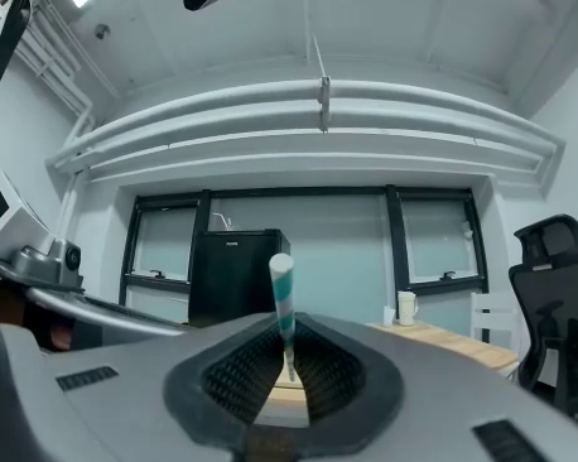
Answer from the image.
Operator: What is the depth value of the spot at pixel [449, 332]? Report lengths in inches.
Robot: Around 25.9 in.
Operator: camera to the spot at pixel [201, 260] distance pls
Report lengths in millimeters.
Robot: Maybe 809 mm.
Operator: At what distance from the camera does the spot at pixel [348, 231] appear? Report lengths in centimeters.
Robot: Roughly 155.0 cm from the viewpoint.
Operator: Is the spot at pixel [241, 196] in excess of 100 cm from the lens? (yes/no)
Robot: yes
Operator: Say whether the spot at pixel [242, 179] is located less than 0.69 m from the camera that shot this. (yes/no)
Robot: no
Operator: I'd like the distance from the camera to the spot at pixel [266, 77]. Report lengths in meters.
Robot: Close to 1.550 m.
